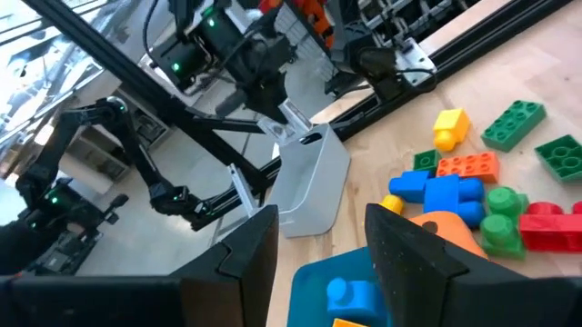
Between the spot at pixel column 346, row 80 and the spot at pixel column 14, row 160, the more distant from the lens is the spot at pixel column 14, row 160.
Of the spot at pixel column 308, row 300 and the spot at pixel column 29, row 114, nearest the camera position is the spot at pixel column 308, row 300.
Measured from the camera, the closer of the spot at pixel column 67, row 100 and the spot at pixel column 347, row 43 is the spot at pixel column 347, row 43.
By my estimate, the spot at pixel column 479, row 52 is 0.5 meters from the camera.
In the real scene, the spot at pixel column 67, row 100 and the spot at pixel column 308, row 300 are separated by 5.9 meters, point to point.
The 3D distance between the spot at pixel column 346, row 80 and the spot at pixel column 479, row 52 comes to 2.3 meters.
The 3D distance between the spot at pixel column 14, row 160 and the spot at pixel column 29, row 114 comes to 0.8 meters.
